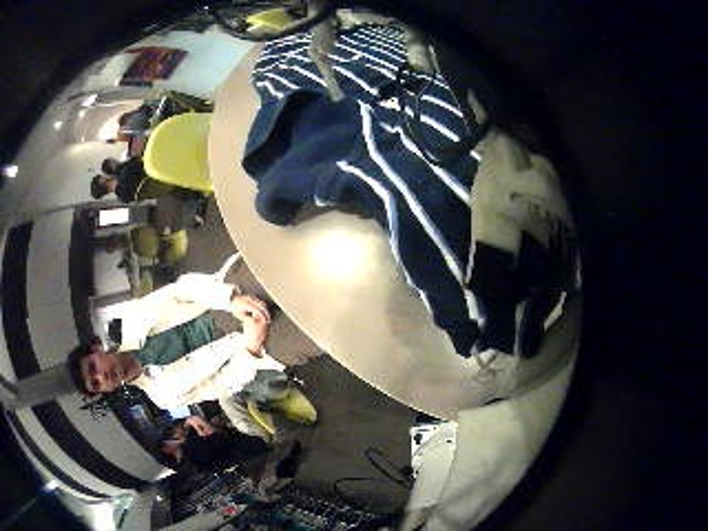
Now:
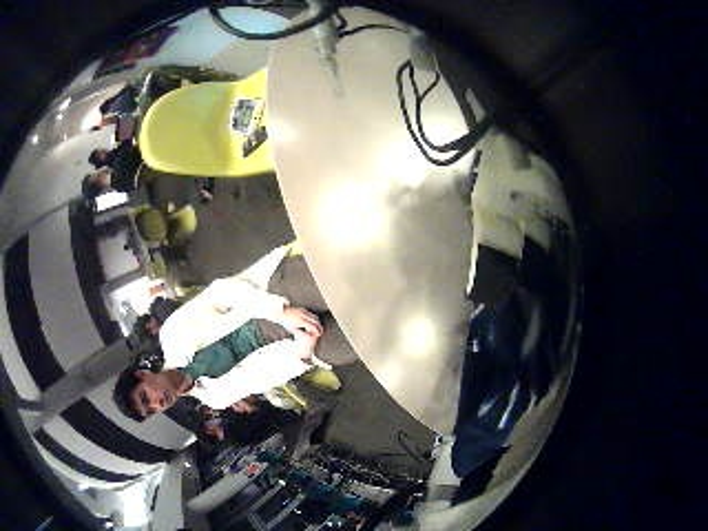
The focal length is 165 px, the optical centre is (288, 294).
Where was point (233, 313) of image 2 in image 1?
[192, 305]
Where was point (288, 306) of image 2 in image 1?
[239, 293]
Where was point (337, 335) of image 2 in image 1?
[285, 323]
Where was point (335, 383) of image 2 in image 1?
[310, 413]
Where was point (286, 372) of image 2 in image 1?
[237, 372]
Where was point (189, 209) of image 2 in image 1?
[182, 233]
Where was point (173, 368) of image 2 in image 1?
[125, 350]
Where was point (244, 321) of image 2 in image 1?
[200, 313]
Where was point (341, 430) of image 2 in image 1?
[324, 469]
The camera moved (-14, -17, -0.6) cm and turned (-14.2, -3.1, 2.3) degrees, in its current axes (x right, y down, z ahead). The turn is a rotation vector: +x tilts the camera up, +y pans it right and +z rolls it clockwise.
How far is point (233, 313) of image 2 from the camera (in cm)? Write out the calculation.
In image 1: (192, 305)
Lens distortion: too large to triangulate
Depth by eye ≈ 61.6 cm
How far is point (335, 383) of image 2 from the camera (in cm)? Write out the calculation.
In image 1: (310, 413)
Lens distortion: too large to triangulate
Depth by eye ≈ 145.9 cm
